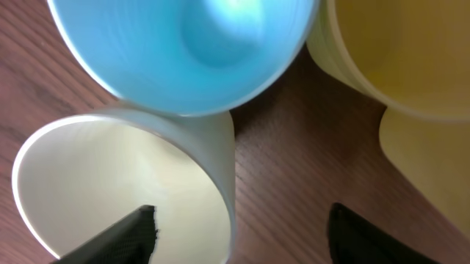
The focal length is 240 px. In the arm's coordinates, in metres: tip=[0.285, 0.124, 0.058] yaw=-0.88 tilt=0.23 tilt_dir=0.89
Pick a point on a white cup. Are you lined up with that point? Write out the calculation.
White cup: at (116, 158)
Going straight down, the gripper lands at: (234, 216)
Gap right in the image: about -0.068 m
Gap up in the image: about 0.009 m
Image right, in the arm's axes = (cos(yaw), sin(yaw)) = (cos(-0.88), sin(-0.88)) = (0.637, -0.771)
Image up, in the arm's axes = (-sin(yaw), cos(yaw)) = (0.771, 0.637)
Move = gap right * image right + gap up * image up = -0.068 * (0.637, -0.771) + 0.009 * (0.771, 0.637) = (-0.036, 0.058) m
New position = tip + move = (0.285, 0.124) + (-0.036, 0.058) = (0.249, 0.182) m
Length of the move = sqrt((-0.036)^2 + 0.058^2) = 0.068 m
Lined up (within 0.02 m)? 0.068 >= 0.02, so no
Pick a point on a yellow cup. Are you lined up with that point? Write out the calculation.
Yellow cup: at (389, 45)
Going straight down, the gripper lands at: (234, 216)
Gap right in the image: about 0.088 m
Gap up in the image: about 0.074 m
Image right, in the arm's axes = (cos(yaw), sin(yaw)) = (cos(-0.88), sin(-0.88)) = (0.637, -0.771)
Image up, in the arm's axes = (-sin(yaw), cos(yaw)) = (0.771, 0.637)
Move = gap right * image right + gap up * image up = 0.088 * (0.637, -0.771) + 0.074 * (0.771, 0.637) = (0.113, -0.021) m
New position = tip + move = (0.285, 0.124) + (0.113, -0.021) = (0.398, 0.103) m
Length of the move = sqrt(0.113^2 + (-0.021)^2) = 0.115 m
Lined up (within 0.02 m)? 0.115 >= 0.02, so no
